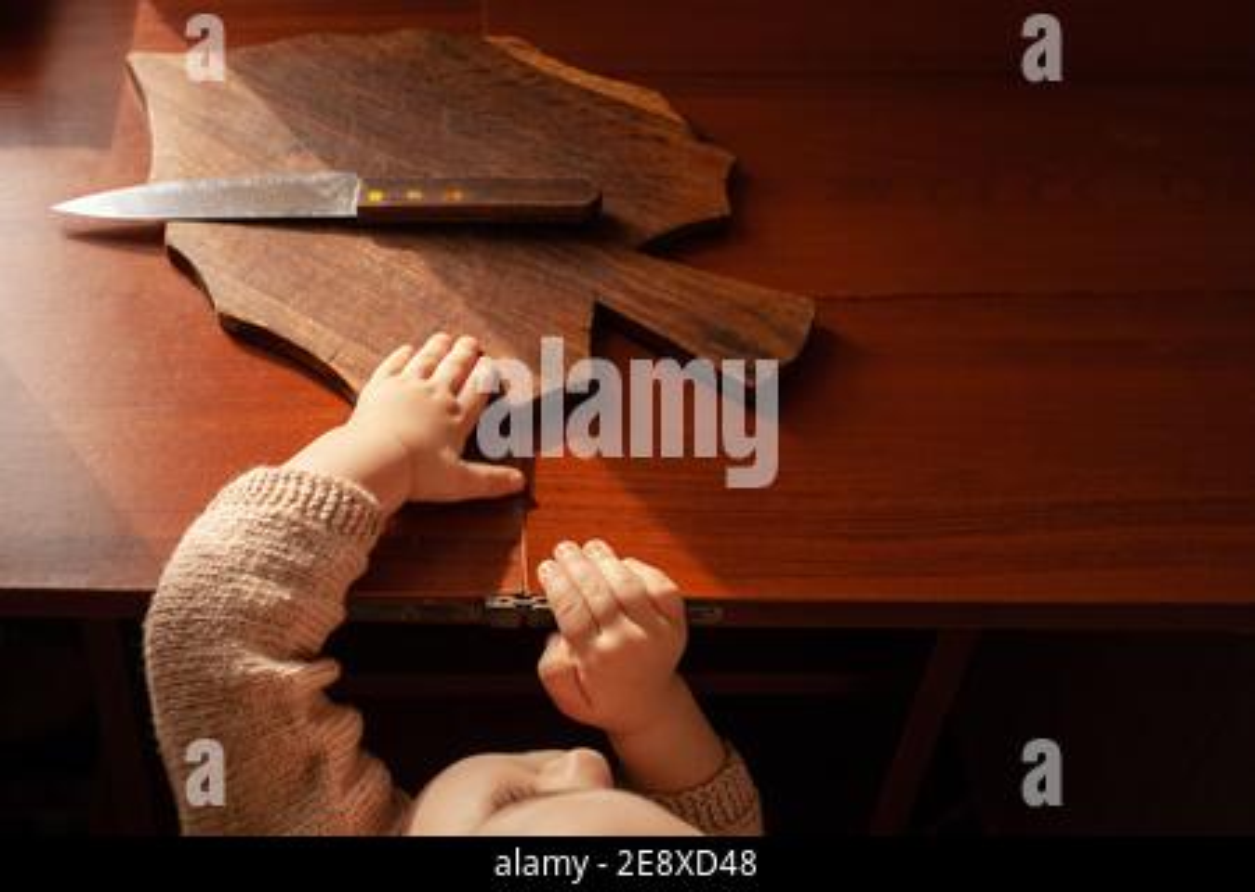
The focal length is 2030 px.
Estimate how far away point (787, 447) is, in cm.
94.6
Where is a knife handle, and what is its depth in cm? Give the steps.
Position in the image: (478, 202)
Opposite edges: (358, 202), (601, 199)
Size in the image = √((601 − 358)² + (202 − 199)²) = 243 px
True size ≈ 11.8 cm
Distance = focal length × true size ÷ size in the image = 2030 × 11.8 ÷ 243 = 98.6 cm
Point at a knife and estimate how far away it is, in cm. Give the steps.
Position in the image: (350, 199)
Opposite edges: (59, 204), (601, 199)
Size in the image = √((601 − 59)² + (204 − 199)²) = 542 px
True size ≈ 26.3 cm
Distance = focal length × true size ÷ size in the image = 2030 × 26.3 ÷ 542 = 98.5 cm
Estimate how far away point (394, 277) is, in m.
0.974
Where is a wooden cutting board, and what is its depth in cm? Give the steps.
Position in the image: (453, 266)
Opposite edges: (151, 137), (810, 305)
Size in the image = √((810 − 151)² + (305 − 137)²) = 680 px
True size ≈ 34.0 cm
Distance = focal length × true size ÷ size in the image = 2030 × 34.0 ÷ 680 = 101.5 cm
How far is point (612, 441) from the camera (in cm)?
94.0
